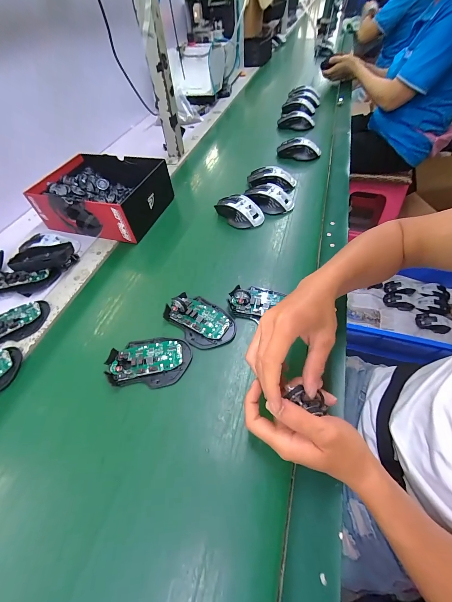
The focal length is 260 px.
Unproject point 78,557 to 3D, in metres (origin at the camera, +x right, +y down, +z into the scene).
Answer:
(-0.144, 0.251, 0.258)

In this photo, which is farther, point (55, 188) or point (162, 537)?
point (55, 188)

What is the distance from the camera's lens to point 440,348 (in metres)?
0.86

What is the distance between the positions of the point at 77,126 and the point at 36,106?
0.12 m

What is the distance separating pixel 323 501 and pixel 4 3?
1.16 meters

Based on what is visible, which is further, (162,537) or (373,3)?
(373,3)

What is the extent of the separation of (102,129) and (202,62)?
51.6 cm

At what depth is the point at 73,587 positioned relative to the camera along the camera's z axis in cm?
24.4

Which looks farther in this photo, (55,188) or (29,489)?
(55,188)

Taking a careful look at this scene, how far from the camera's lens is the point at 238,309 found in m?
0.41

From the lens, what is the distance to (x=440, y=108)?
36.22 inches

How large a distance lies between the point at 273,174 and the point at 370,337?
2.202ft

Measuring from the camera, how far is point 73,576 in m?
0.25

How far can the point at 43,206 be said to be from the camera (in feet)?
1.79

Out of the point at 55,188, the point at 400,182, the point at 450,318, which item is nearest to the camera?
the point at 55,188

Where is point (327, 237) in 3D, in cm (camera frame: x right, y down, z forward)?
(20.0, -12.4, 51.9)

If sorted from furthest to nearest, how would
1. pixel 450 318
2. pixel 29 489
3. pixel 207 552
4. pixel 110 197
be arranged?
pixel 450 318
pixel 110 197
pixel 29 489
pixel 207 552

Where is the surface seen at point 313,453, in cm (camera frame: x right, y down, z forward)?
(8.0, 13.9, 24.0)

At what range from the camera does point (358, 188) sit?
1.13m

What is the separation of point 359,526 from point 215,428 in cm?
27.1

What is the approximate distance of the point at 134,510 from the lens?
0.919 feet

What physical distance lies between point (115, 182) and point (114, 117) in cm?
46.2

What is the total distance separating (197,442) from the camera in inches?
12.31
